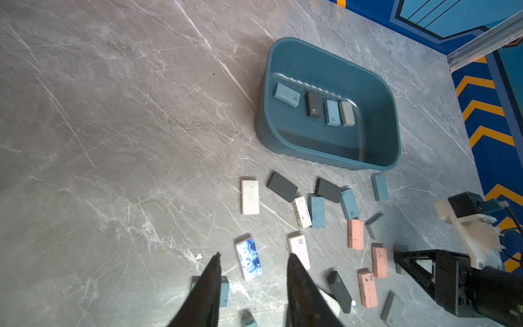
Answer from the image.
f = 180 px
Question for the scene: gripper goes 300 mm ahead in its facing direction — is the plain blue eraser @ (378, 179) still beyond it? Nope.
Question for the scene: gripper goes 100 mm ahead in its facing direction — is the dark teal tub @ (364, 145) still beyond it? Yep.
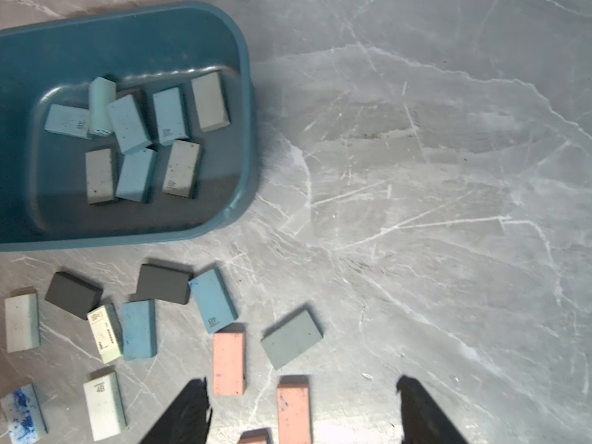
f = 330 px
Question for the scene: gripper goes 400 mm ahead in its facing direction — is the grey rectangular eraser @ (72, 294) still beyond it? Nope.
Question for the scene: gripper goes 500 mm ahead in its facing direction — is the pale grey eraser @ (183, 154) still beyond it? Nope.
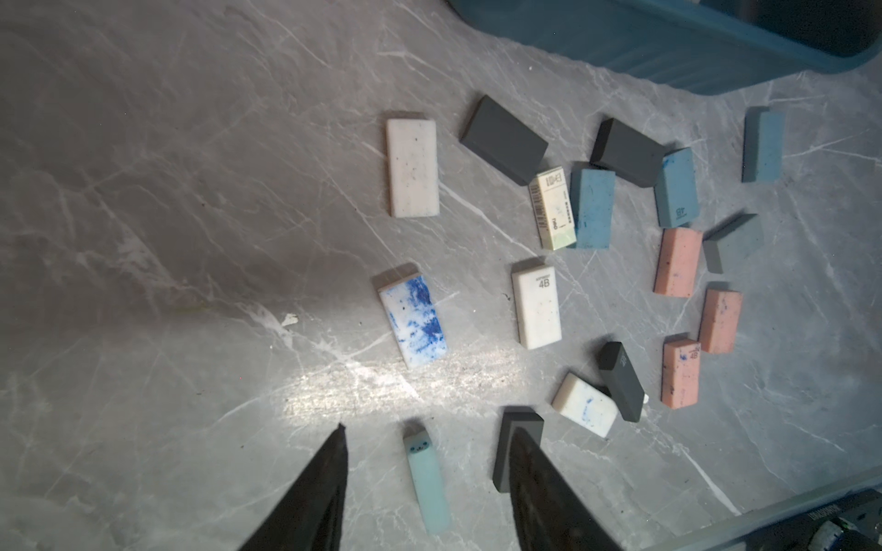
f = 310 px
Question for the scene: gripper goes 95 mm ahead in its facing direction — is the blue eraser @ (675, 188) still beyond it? Yep.
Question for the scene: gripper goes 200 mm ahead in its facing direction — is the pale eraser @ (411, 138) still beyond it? Nope.
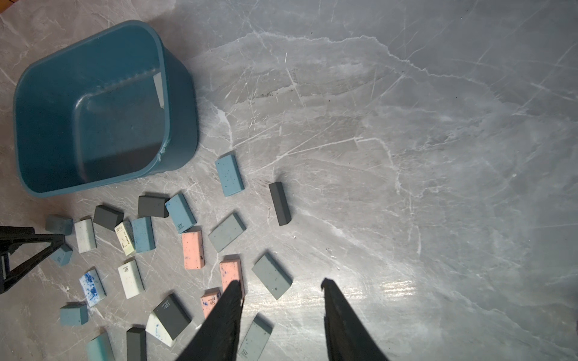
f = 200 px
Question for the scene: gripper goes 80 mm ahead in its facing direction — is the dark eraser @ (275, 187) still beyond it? Yep.
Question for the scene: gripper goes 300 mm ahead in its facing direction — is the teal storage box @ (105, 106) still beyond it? Nope.
